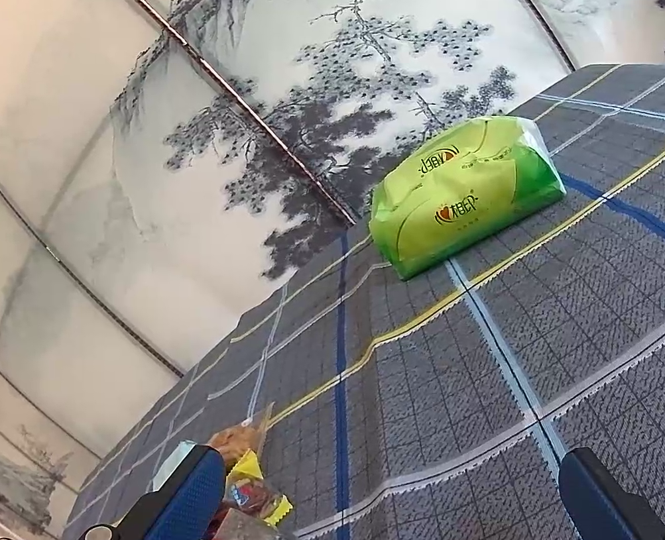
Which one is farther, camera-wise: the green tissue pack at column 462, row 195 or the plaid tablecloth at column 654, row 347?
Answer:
the green tissue pack
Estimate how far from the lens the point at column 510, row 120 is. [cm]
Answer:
25.1 centimetres
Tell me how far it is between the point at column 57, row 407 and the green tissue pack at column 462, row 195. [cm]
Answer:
115.4 centimetres
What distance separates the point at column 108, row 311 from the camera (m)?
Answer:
0.777 metres
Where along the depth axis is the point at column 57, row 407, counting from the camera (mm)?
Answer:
905 millimetres
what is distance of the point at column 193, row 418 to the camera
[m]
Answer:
0.444 metres
